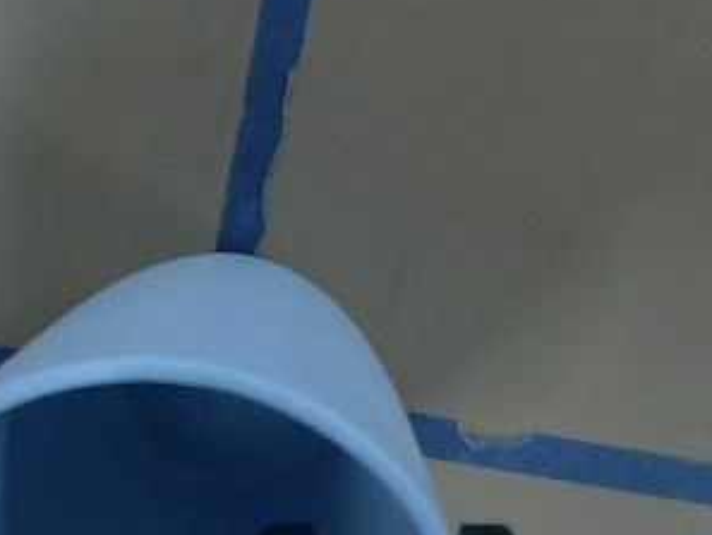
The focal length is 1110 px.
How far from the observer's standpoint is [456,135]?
241mm

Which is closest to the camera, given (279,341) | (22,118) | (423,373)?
(279,341)

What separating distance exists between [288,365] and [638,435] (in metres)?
0.132

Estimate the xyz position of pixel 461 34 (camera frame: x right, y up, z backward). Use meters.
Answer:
(0.023, 0.050, -0.235)

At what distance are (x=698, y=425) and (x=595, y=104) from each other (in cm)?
7.9

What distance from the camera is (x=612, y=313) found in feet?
0.831

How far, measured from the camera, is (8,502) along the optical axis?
0.190 m

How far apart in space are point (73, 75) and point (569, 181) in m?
0.110

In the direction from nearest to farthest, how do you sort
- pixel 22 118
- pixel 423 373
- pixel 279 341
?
pixel 279 341, pixel 22 118, pixel 423 373

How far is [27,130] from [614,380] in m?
0.142

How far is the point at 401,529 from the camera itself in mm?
192

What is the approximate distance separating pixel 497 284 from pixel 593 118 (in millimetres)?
42

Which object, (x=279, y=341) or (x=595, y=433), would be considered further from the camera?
(x=595, y=433)

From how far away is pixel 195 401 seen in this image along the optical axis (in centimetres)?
24.2

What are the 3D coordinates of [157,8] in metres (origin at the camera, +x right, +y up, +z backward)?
(-0.042, 0.055, -0.230)

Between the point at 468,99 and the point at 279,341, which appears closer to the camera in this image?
the point at 279,341

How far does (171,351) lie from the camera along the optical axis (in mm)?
143

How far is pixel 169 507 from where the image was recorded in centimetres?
23.1

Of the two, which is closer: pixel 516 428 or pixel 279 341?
pixel 279 341

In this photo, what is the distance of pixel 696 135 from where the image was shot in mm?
244

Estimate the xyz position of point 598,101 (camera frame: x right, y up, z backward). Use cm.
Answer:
(5.2, 3.6, -24.1)

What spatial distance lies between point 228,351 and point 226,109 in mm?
99

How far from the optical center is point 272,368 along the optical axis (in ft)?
0.485
